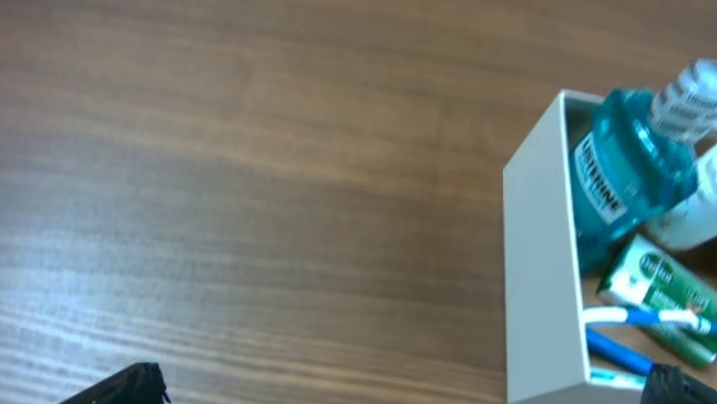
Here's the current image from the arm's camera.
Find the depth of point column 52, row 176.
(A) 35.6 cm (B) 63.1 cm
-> A
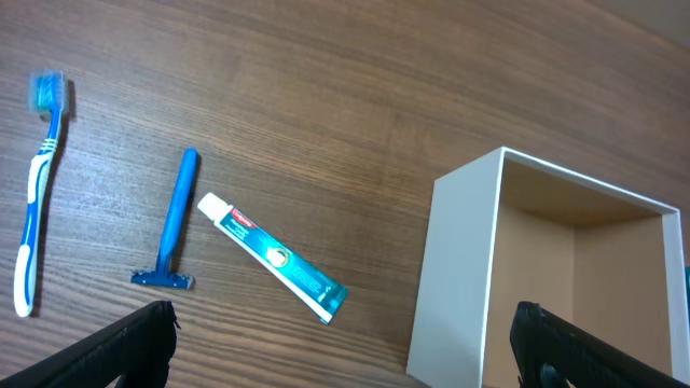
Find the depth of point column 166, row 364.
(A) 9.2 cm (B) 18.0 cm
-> A
